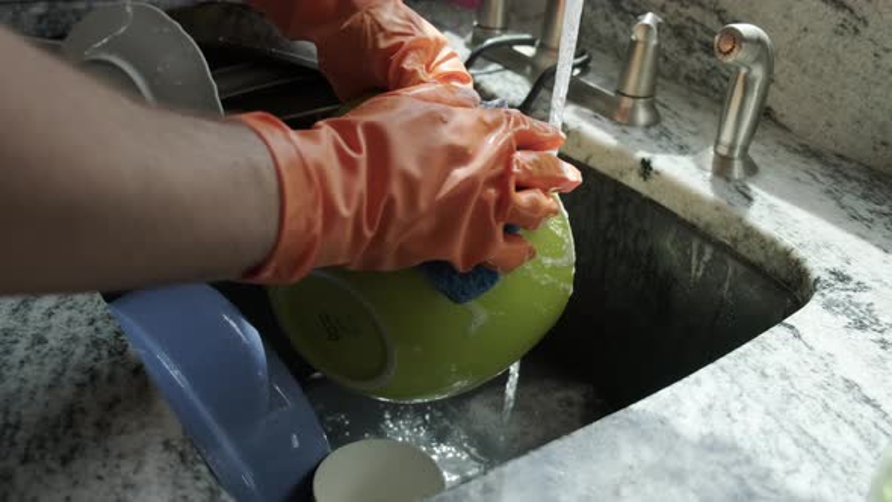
object length the glove cuff seen at [291, 204] ... 9.2 cm
width (the orange rubber glove seen at [410, 185]) ... 10.5 cm
farther one between the blue sponge seen at [458, 278] and the faucet base seen at [582, 89] ... The faucet base
more remote of the glove cuff seen at [291, 204] and the sink basin seen at [596, 339] ... The sink basin
